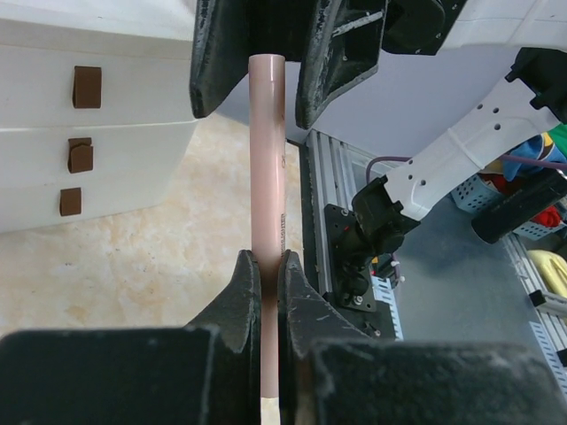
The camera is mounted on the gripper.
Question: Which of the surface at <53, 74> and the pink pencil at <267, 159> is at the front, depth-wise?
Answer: The pink pencil at <267, 159>, by the look of it.

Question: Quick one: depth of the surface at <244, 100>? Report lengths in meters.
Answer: I'd say 0.764 m.

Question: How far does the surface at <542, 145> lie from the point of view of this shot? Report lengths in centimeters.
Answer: 76.3 cm or so.

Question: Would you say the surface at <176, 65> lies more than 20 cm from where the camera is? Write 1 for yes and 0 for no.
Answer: 1

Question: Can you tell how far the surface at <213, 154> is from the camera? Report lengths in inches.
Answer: About 25.1 in.

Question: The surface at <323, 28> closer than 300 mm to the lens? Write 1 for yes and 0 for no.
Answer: 1

